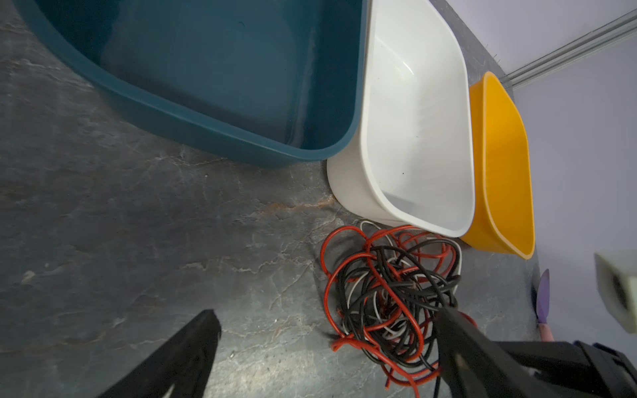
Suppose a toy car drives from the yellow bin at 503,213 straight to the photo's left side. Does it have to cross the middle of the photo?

yes

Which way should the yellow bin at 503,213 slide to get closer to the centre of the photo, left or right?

left

